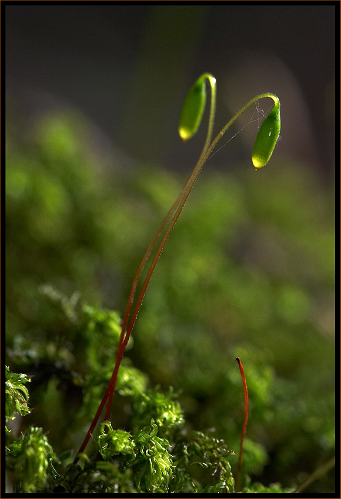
If I'm looking through this camera, how far away is the thin red stalk at pixel (153, 266)?
2.9 cm
What's the camera's distance to the green spore capsule at pixel (267, 137)?
2.8 cm
